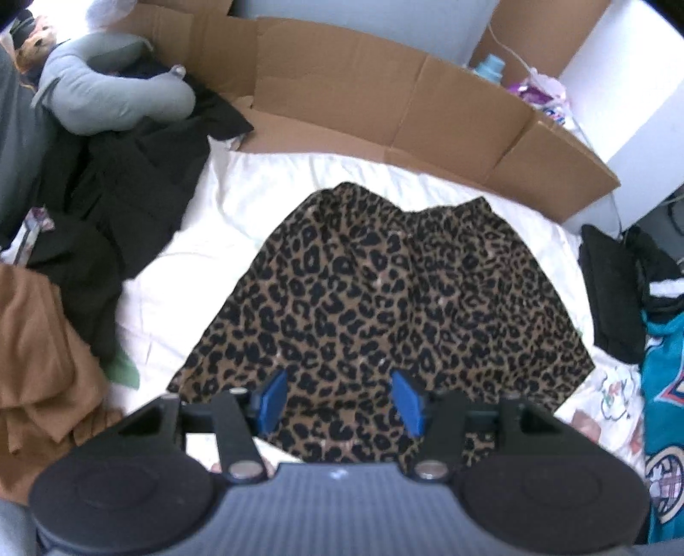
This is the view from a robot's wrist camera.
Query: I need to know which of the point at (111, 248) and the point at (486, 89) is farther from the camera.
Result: point at (486, 89)
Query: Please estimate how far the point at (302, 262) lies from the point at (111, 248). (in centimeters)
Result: 24.3
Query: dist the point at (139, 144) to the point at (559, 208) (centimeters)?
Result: 71.5
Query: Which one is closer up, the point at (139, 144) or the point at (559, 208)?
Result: point at (139, 144)
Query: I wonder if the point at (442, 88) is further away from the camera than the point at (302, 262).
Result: Yes.
